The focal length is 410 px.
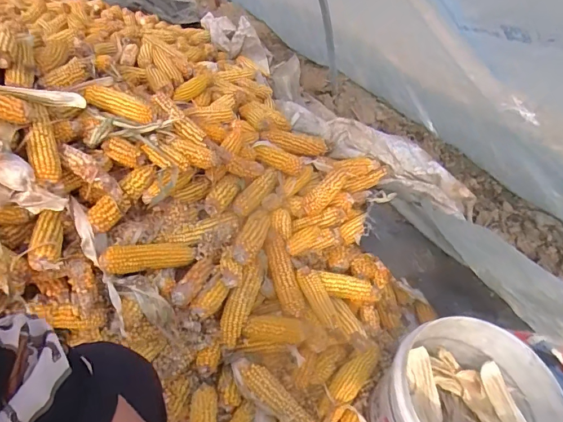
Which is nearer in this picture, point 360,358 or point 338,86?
point 360,358

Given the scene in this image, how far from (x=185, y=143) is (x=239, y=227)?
21.7 centimetres

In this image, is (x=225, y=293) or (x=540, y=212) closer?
(x=225, y=293)

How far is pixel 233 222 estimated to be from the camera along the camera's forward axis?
90.7 centimetres

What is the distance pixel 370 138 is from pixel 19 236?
92.7 cm

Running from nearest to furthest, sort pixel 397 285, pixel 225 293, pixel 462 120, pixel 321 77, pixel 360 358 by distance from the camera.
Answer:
pixel 225 293 → pixel 360 358 → pixel 397 285 → pixel 462 120 → pixel 321 77

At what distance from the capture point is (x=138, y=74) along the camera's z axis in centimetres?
108.0

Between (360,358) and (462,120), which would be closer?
(360,358)

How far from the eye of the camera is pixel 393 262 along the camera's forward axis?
1.04 metres

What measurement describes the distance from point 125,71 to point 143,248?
57.2cm

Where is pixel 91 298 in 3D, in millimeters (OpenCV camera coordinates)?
(-340, 157, 715)

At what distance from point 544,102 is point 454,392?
137.3 centimetres

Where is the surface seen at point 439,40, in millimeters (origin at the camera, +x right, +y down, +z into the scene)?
(636, -690, 1702)

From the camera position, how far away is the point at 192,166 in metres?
0.87

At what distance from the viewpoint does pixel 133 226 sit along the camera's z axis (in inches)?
31.54

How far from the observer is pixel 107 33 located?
4.494 ft

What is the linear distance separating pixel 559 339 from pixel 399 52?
4.231ft

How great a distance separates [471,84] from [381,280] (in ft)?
3.49

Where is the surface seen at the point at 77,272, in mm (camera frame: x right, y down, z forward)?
(-353, 107, 692)

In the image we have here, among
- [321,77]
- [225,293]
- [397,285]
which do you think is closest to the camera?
[225,293]

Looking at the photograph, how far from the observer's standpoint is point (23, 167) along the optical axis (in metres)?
0.63

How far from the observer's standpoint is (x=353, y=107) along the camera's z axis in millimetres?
1555

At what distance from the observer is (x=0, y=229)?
67.8 cm
